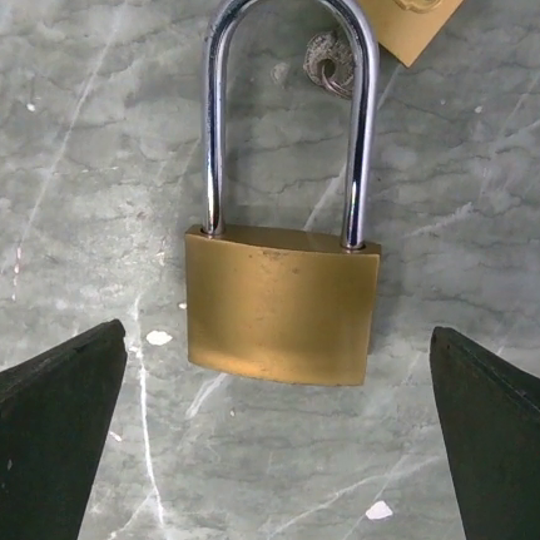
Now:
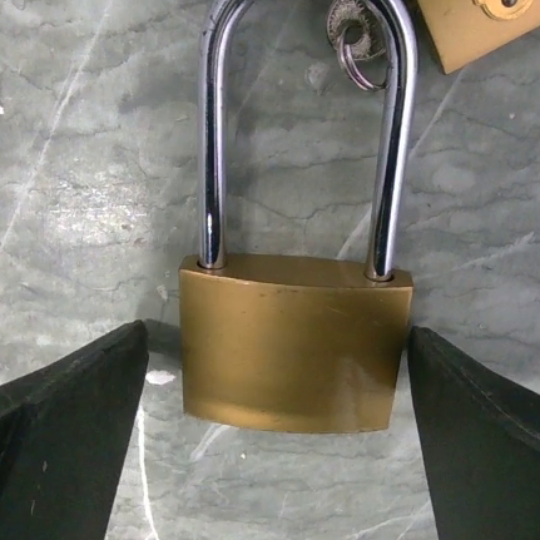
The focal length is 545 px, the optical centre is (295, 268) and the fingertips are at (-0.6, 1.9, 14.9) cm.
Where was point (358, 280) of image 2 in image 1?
[333, 247]
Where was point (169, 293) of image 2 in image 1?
[166, 261]
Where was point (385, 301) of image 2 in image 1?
[357, 266]
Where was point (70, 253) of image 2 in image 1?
[85, 226]
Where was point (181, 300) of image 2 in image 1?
[185, 261]
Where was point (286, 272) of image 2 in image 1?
[268, 238]
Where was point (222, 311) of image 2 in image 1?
[219, 269]
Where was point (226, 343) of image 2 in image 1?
[222, 299]
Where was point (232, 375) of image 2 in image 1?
[227, 329]
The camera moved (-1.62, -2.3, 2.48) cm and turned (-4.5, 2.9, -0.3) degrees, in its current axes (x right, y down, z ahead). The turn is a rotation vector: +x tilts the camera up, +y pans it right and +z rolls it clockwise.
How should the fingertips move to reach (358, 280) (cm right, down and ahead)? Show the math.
Same point in image 1: (333, 247)
Lens distortion: small
Without the rotation = (333, 247) rotated by (4.5, -2.9, 0.3) degrees = (306, 204)
Disparity in y = 204 - 280 = -76 px
Pixels from centre = 204 - 268 = -64 px
Depth = (focal length * move down - pixels from centre * move ahead) / disparity = (545 * (-2.3) - (-64) * 2.48) / (-76) = (-1253.5 - (-158.72)) / (-76) = -1094.78 / (-76) = 14.4 cm
Right of the camera = (x - centre x) * depth / focal length = (358 - 295) * 14.4 / 545 = 1.7 cm
Down from the camera = (y - centre y) * depth / focal length = (280 - 268) * 14.4 / 545 = 0.3 cm
Offset = (right, down, depth) - fingertips = (1.7, 0.3, 14.4) - (-0.6, 1.9, 14.9) = (2.3, -1.6, -0.5) cm
Between the fingers? maybe
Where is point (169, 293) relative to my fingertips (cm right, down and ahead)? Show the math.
Same point in image 1: (166, 261)
Lens distortion: small
Without the rotation = (166, 261) rotated by (4.5, -2.9, 0.3) degrees = (136, 217)
Disparity in y = 217 - 293 = -76 px
Pixels from centre = 217 - 268 = -51 px
Depth = (focal length * move down - pixels from centre * move ahead) / disparity = (545 * (-2.3) - (-51) * 2.48) / (-76) = (-1253.5 - (-126.48)) / (-76) = -1127.02 / (-76) = 14.8 cm
Right of the camera = (x - centre x) * depth / focal length = (169 - 295) * 14.8 / 545 = -3.4 cm
Down from the camera = (y - centre y) * depth / focal length = (293 - 268) * 14.8 / 545 = 0.7 cm
Offset = (right, down, depth) - fingertips = (-3.4, 0.7, 14.8) - (-0.6, 1.9, 14.9) = (-2.8, -1.2, -0.1) cm
Between the fingers? maybe
